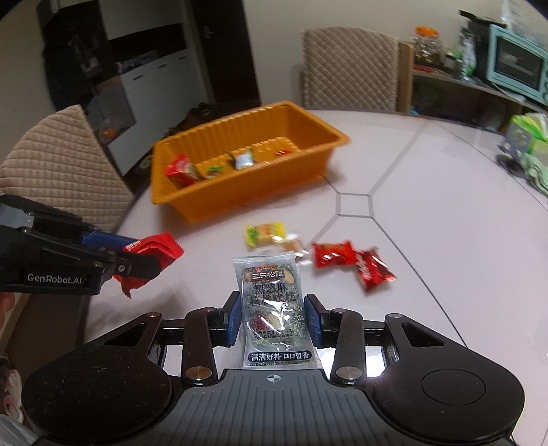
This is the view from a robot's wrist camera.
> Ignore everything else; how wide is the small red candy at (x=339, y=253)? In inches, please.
0.9 inches
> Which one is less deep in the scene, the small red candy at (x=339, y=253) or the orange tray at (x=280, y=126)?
The small red candy
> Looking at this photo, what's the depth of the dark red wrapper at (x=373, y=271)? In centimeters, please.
24.4 centimeters
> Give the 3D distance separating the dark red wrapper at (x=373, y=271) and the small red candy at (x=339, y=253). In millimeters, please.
41 millimeters
